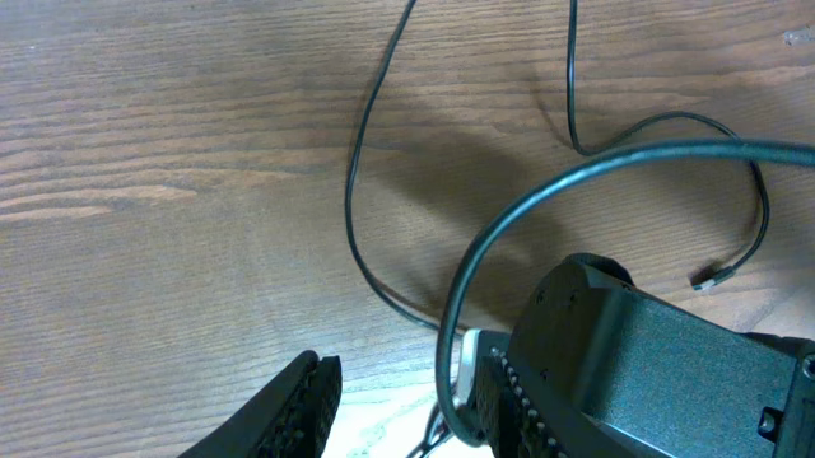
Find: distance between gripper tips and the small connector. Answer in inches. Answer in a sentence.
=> Measured from the fingertips, the small connector is 14.6 in away.
